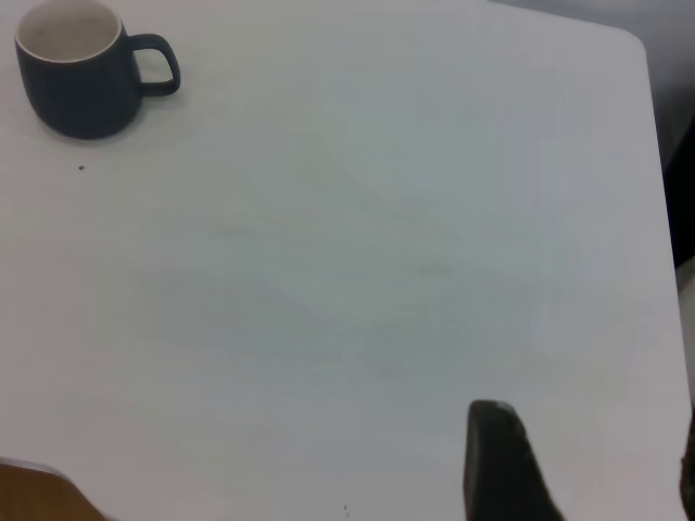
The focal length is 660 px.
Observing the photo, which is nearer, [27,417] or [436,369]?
[27,417]

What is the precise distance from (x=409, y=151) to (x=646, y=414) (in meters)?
0.29

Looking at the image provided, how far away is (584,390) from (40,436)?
383mm

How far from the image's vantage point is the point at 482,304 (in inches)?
20.57

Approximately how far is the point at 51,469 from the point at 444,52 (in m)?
0.51

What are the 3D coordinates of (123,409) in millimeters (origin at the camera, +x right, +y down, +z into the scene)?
(-149, 98, 453)

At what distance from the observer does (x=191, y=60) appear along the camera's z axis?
2.039 ft

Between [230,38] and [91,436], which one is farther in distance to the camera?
[230,38]

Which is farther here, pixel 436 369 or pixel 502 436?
pixel 436 369

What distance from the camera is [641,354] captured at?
20.23 inches

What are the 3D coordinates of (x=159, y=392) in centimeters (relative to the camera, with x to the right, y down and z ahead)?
(-12.7, 8.8, 46.1)

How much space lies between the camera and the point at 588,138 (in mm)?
622

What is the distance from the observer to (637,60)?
68.4cm

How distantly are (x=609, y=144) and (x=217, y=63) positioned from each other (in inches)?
14.72

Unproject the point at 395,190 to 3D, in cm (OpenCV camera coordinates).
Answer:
(4.7, -6.5, 57.0)

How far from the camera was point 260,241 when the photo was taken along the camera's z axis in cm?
53.0

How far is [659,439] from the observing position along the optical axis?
481 millimetres

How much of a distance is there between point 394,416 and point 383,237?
5.94 inches

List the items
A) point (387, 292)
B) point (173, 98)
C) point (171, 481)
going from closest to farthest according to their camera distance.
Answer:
1. point (171, 481)
2. point (387, 292)
3. point (173, 98)

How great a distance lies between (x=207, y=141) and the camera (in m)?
0.57

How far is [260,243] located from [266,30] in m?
0.24

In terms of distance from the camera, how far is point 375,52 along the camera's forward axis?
651 millimetres

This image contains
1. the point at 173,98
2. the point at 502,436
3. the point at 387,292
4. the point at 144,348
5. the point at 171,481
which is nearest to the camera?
the point at 502,436
